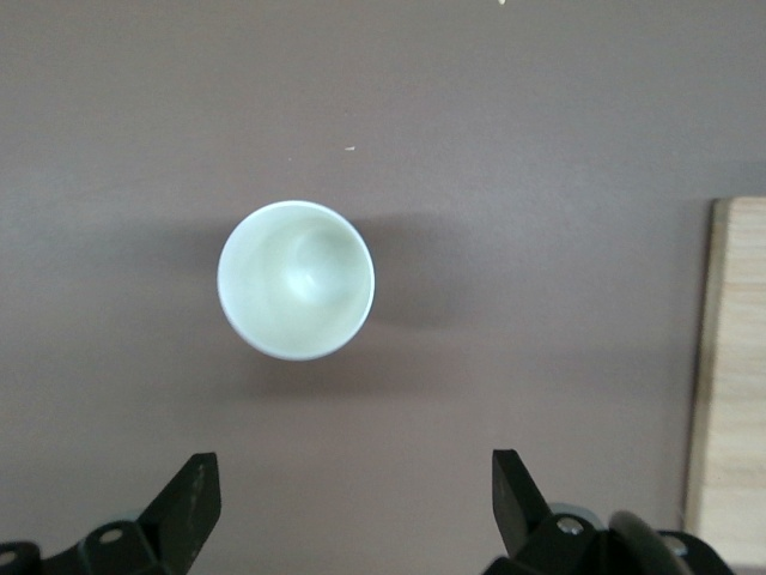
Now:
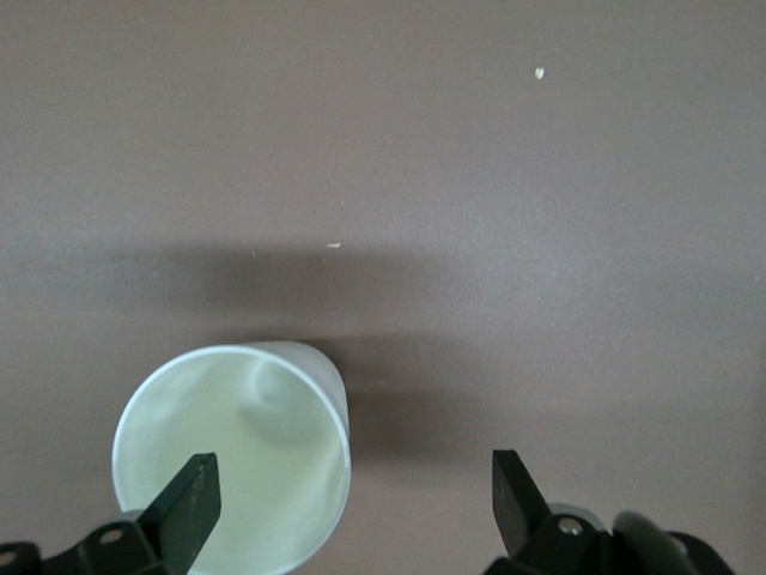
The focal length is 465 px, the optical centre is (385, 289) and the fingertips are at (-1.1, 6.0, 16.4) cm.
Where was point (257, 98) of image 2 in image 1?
[281, 32]
